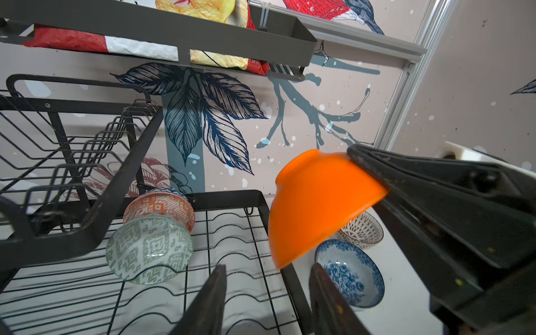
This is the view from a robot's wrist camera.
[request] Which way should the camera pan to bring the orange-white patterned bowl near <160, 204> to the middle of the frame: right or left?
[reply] Left.
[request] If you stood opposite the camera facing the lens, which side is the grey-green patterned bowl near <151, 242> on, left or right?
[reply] Right.
